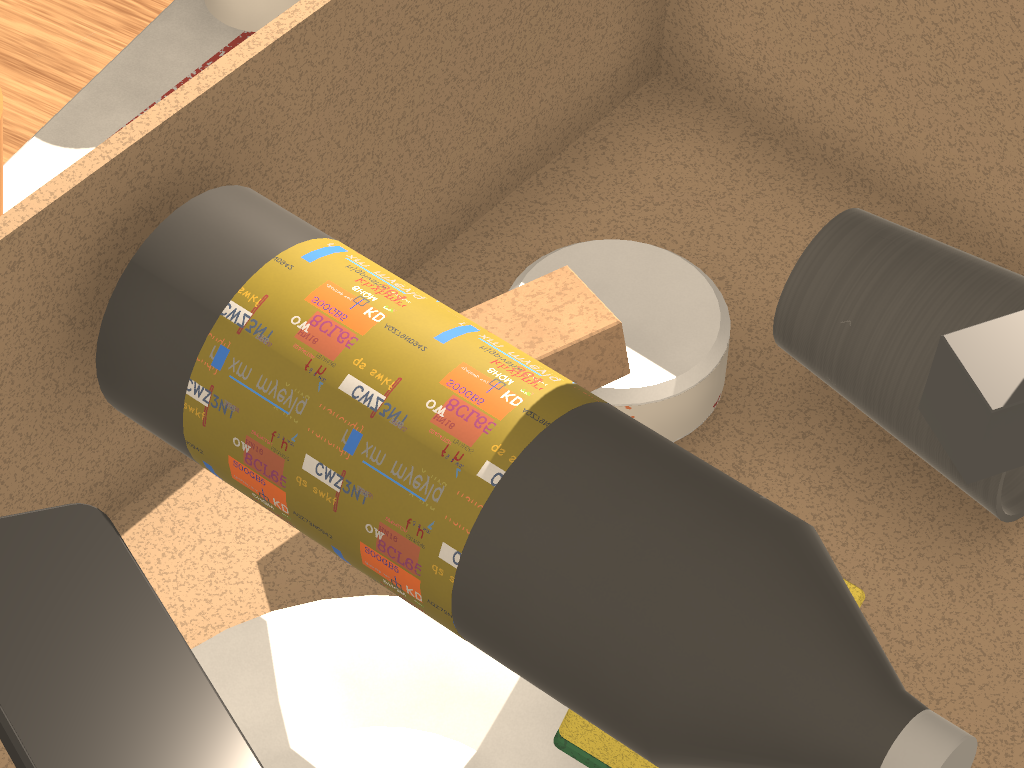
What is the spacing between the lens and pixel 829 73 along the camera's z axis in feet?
4.023

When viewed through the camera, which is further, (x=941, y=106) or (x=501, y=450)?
(x=941, y=106)

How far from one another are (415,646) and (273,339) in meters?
0.138

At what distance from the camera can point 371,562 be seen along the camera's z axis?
3.217 feet

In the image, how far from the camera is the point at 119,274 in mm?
1044

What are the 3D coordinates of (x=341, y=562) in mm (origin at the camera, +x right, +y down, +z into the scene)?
(-61, 64, 1110)

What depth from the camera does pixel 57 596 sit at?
96.0 cm

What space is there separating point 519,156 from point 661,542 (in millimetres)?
339

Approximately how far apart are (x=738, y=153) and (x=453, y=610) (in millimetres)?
359

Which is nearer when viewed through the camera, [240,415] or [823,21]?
[240,415]

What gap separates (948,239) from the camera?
1232 mm

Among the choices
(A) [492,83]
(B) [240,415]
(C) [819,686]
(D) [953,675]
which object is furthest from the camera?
(A) [492,83]

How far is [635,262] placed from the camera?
1168mm

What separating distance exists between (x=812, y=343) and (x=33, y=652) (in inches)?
13.03

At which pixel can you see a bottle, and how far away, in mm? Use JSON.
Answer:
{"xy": [503, 499], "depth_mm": 944}

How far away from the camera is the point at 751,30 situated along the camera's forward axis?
124.2 cm

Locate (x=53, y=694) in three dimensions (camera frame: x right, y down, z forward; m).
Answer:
(-0.138, 0.093, 0.930)

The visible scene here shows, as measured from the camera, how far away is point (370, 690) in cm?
106.1
